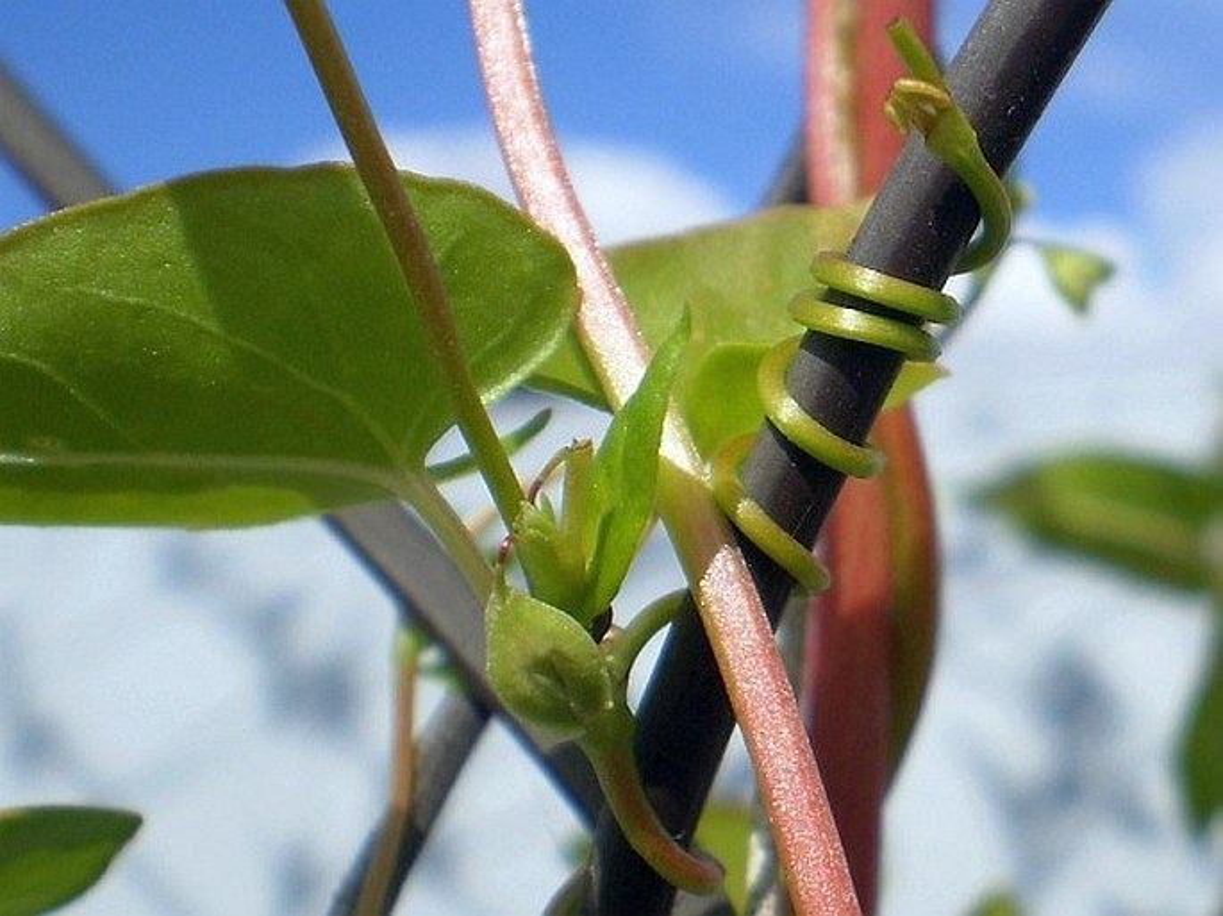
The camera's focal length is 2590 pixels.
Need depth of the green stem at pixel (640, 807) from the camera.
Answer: 9.6 cm
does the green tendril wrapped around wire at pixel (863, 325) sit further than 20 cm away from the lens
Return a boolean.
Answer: false
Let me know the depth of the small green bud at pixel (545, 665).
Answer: 9.2 cm
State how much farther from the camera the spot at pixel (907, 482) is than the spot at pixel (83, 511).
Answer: 2.4 cm
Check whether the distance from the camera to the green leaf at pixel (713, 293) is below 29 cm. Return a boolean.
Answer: true
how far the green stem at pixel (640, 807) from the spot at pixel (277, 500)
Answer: 2.5 cm
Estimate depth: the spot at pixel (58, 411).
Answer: 10.2 cm
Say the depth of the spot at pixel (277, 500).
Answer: 11.3 cm
